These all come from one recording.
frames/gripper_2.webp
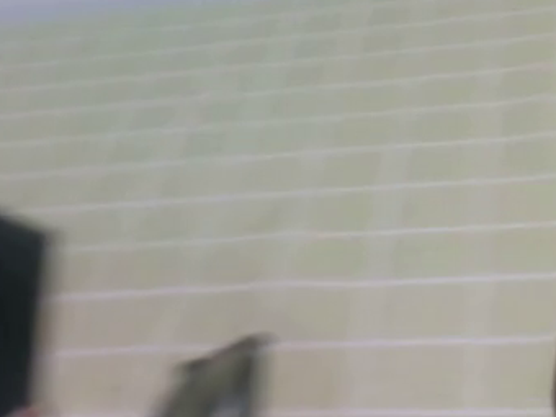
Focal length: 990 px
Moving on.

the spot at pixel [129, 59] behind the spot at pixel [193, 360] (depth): 31.6 centimetres
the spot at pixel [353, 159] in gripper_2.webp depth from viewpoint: 58.3 centimetres
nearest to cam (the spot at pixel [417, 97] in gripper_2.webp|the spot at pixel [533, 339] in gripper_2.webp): the spot at pixel [533, 339] in gripper_2.webp
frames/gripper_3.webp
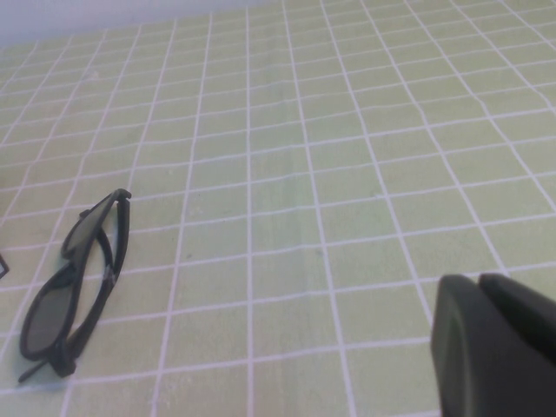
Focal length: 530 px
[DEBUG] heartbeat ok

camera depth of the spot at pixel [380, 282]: 31.6 centimetres
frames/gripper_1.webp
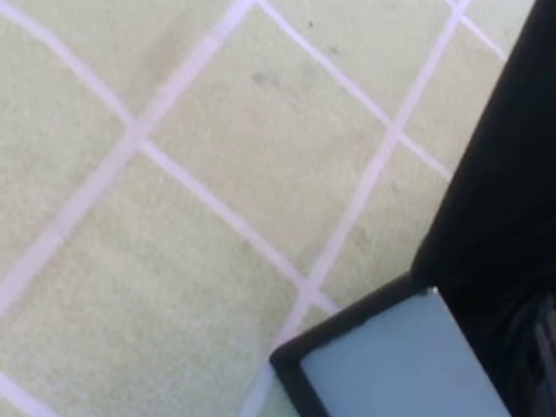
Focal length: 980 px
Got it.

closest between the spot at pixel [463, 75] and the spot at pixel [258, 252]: the spot at pixel [258, 252]
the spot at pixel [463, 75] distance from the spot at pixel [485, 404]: 10.0 centimetres
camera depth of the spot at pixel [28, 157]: 14.2 centimetres
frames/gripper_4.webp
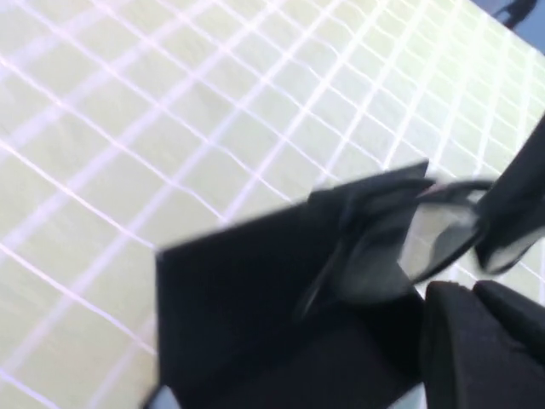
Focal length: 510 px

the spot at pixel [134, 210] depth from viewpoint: 29.3 centimetres
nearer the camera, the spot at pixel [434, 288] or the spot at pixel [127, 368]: the spot at pixel [434, 288]
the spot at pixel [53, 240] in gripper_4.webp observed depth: 26.5 centimetres
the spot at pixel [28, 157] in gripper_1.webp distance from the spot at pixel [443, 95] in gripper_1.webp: 9.9 centimetres
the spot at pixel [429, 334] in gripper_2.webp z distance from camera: 44.9 centimetres
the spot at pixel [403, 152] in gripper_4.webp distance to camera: 43.6 centimetres
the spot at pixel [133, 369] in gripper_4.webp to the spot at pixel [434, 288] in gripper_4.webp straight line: 18.0 centimetres
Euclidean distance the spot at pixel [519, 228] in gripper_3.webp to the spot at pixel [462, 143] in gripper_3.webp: 10.4 centimetres
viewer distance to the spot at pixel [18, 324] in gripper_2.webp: 39.7 centimetres
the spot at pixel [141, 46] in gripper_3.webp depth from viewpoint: 69.1 centimetres
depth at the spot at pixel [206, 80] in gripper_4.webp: 38.7 centimetres
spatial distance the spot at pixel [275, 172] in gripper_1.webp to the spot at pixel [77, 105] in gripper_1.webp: 3.7 centimetres
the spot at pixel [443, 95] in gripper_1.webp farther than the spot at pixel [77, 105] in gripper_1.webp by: 5.8 centimetres
